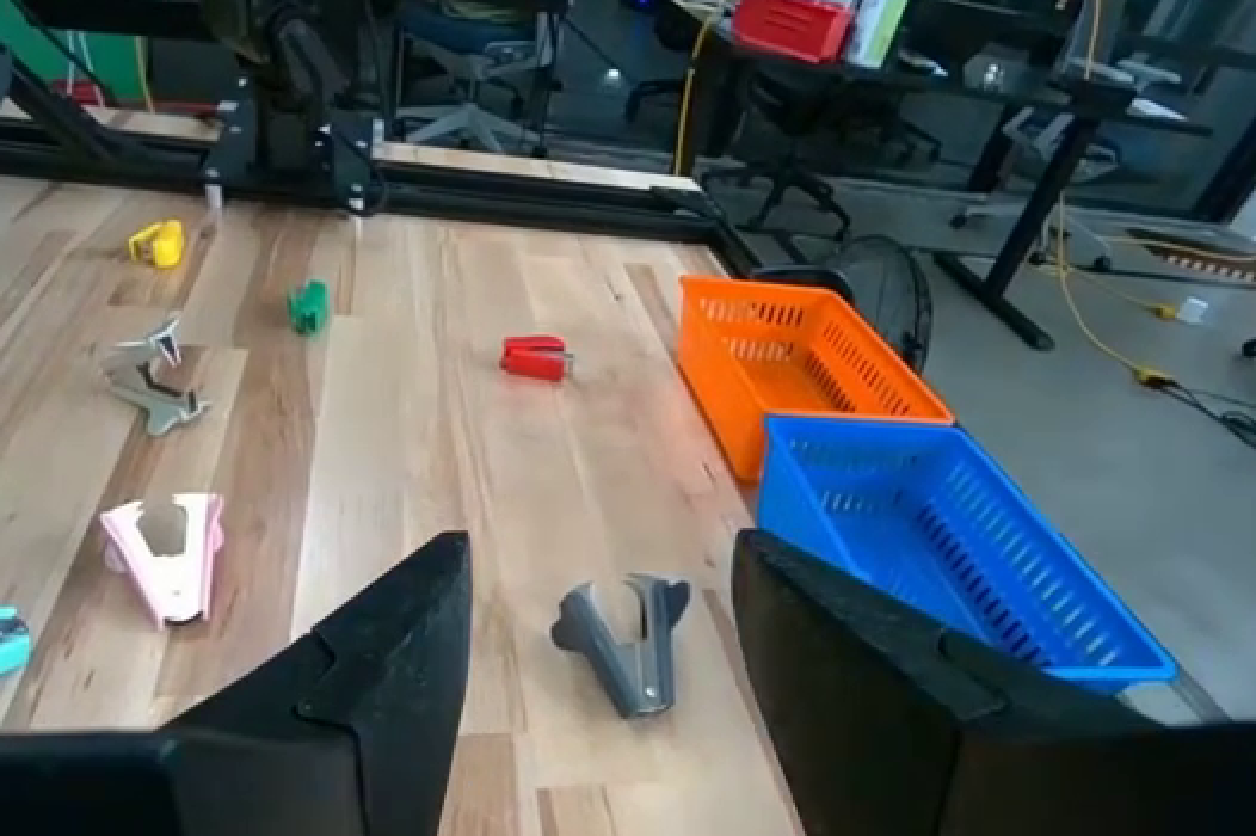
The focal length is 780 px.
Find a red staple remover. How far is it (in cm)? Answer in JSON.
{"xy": [538, 357], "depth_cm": 47.1}
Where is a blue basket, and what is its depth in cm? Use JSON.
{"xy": [889, 495], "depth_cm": 41.3}
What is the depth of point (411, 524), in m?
0.359
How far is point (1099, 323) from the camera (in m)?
3.115
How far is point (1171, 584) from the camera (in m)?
1.853
